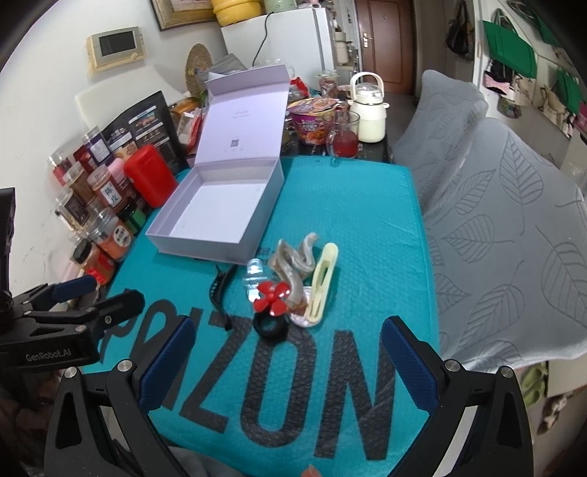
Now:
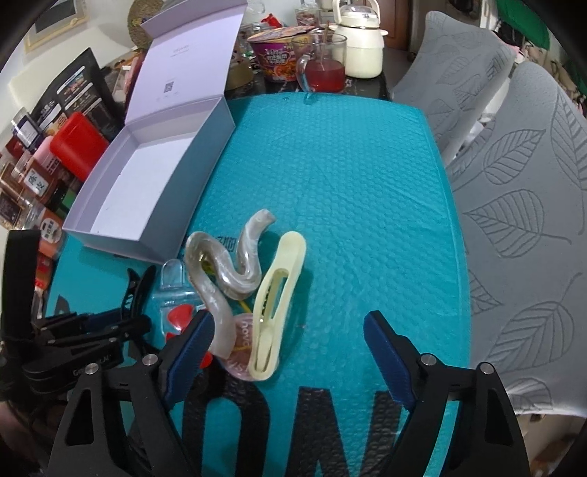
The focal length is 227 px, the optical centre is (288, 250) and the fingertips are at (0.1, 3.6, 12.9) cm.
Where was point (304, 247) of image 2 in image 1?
[337, 250]
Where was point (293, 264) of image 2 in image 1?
[332, 258]
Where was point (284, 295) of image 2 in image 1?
[327, 275]
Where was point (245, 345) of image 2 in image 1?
[304, 304]
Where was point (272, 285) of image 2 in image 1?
[321, 268]
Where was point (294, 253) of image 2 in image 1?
[332, 253]
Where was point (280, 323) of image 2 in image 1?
[325, 289]
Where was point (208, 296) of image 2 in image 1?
[288, 272]
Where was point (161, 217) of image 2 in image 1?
[248, 235]
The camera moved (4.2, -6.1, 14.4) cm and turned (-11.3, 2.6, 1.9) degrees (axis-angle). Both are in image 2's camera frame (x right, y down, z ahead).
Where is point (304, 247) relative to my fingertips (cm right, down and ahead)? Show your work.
Match in image 1: (337, 250)
Lens distortion: small
Corrected for the turn = (337, 250) rotated by (11.3, -2.6, -1.9) degrees = (326, 203)
Disparity in y = 203 − 247 = -44 px
Pixels from centre = 203 − 250 = -47 px
Depth = (focal length × move down − pixels from centre × move ahead) ÷ disparity = (227 × (-6.1) − (-47) × 14.4) ÷ (-44) = (-1384.7 − (-676.8)) ÷ (-44) = -707.9 ÷ (-44) = 16.1 cm
Right of the camera = (x − centre x) × depth ÷ focal length = (304 − 288) × 16.1 ÷ 227 = 1.1 cm
Down from the camera = (y − centre y) × depth ÷ focal length = (247 − 250) × 16.1 ÷ 227 = -0.2 cm
Offset = (right, down, depth) − fingertips = (1.1, -0.2, 16.1) − (0.1, 3.6, 12.9) = (1.0, -3.8, 3.2) cm
Would the fingertips close on that exact spot? no
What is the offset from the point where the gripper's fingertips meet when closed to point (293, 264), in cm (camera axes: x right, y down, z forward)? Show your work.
Match in image 1: (332, 258)
Lens distortion: small
Corrected for the turn = (332, 258) rotated by (11.3, -2.6, -1.9) degrees = (321, 212)
Disparity in y = 212 − 264 = -52 px
Pixels from centre = 212 − 250 = -38 px
Depth = (focal length × move down − pixels from centre × move ahead) ÷ disparity = (227 × (-6.1) − (-38) × 14.4) ÷ (-52) = (-1384.7 − (-547.2)) ÷ (-52) = -837.5 ÷ (-52) = 16.1 cm
Right of the camera = (x − centre x) × depth ÷ focal length = (293 − 288) × 16.1 ÷ 227 = 0.4 cm
Down from the camera = (y − centre y) × depth ÷ focal length = (264 − 250) × 16.1 ÷ 227 = 1.0 cm
Offset = (right, down, depth) − fingertips = (0.4, 1.0, 16.1) − (0.1, 3.6, 12.9) = (0.3, -2.6, 3.2) cm
Would the fingertips close on that exact spot? no
